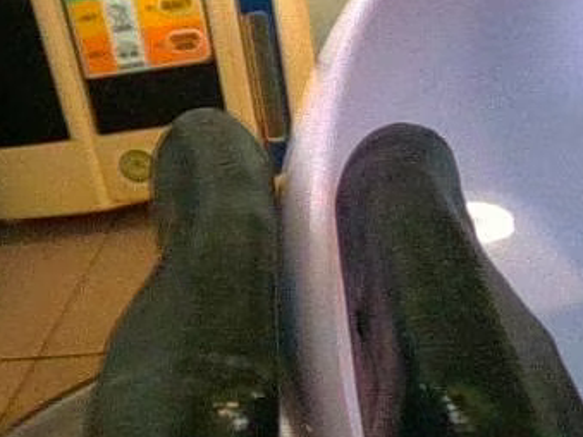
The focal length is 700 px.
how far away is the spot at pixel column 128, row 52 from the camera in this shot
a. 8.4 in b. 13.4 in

b.

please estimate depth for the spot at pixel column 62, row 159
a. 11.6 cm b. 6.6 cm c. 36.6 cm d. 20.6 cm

c.

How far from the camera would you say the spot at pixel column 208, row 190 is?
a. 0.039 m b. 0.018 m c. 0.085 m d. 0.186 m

c.

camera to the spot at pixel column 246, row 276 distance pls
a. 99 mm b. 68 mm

b.

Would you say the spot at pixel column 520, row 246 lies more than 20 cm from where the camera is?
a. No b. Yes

a.

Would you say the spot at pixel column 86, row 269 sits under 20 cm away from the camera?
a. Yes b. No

b.

